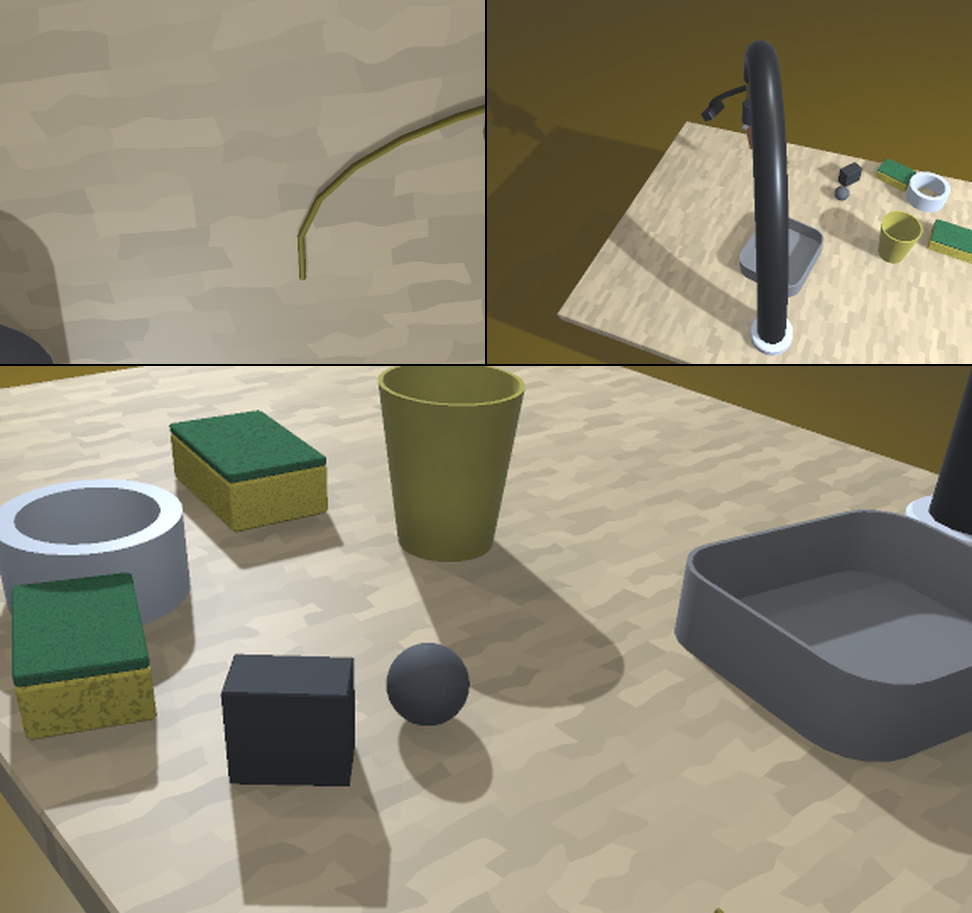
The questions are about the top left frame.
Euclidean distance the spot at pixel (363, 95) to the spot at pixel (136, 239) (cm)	11
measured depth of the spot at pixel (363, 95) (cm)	22
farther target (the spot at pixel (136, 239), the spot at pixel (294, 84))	spot at pixel (136, 239)
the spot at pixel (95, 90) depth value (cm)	22
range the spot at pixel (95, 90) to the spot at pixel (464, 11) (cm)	13
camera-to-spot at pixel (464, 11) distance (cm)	21
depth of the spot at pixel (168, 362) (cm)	30
